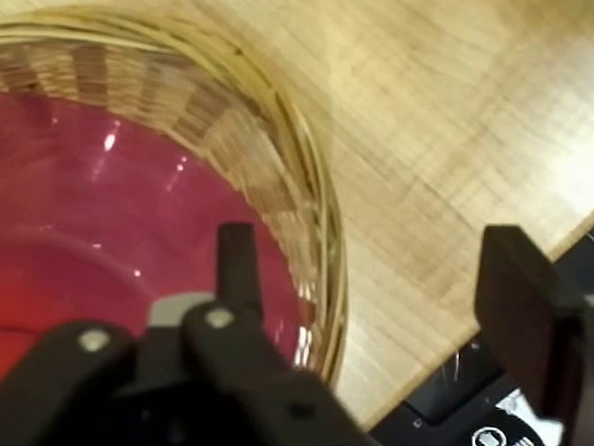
The real-world distance between the basket seen at 82,25 and the surface at 341,185 is approximately 0.112 m.
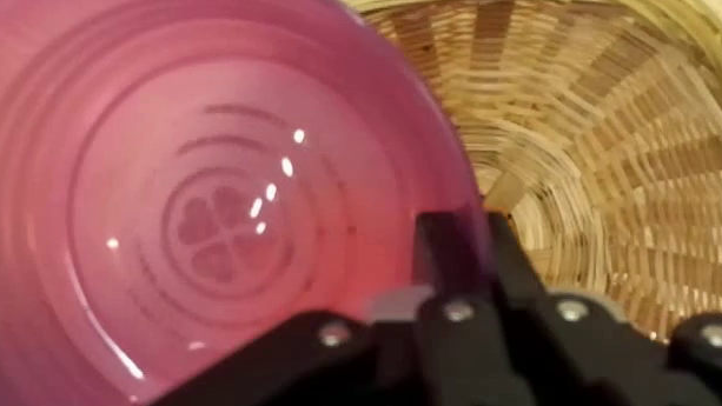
The real-world distance between the pink bowl seen at 170,98 and the surface at 543,147 is approximately 0.136 m.
